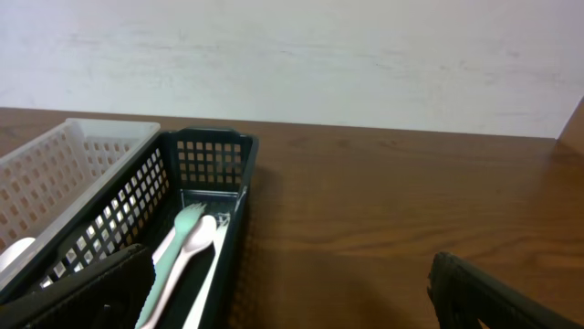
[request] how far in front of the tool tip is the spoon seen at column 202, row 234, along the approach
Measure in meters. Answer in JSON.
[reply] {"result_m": 0.176}
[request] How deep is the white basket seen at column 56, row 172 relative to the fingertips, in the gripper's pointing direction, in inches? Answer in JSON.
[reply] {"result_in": 9.1}
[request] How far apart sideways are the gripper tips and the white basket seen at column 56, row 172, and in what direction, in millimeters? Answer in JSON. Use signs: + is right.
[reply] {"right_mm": -272}
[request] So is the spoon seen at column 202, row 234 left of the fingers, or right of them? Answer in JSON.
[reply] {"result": "left"}
